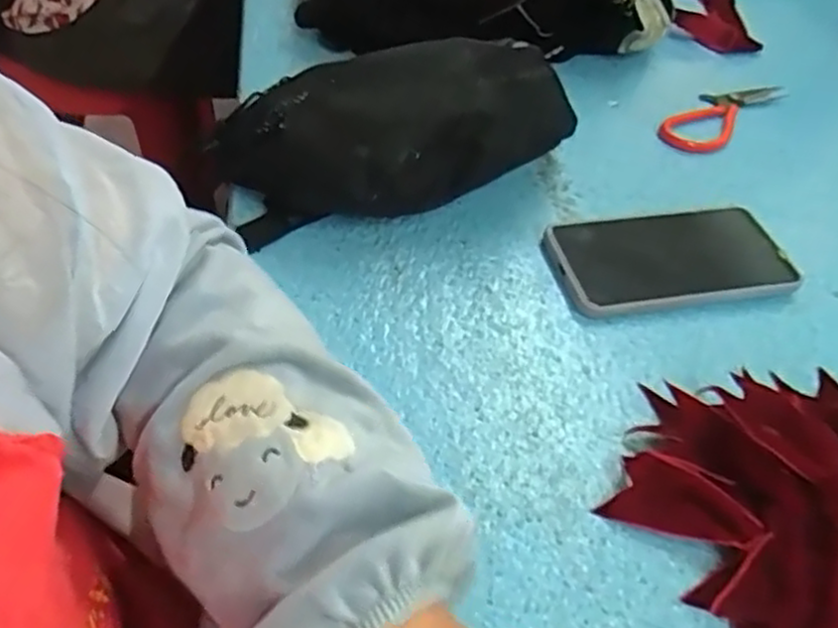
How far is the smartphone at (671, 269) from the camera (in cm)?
49.8
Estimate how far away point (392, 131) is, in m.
0.464
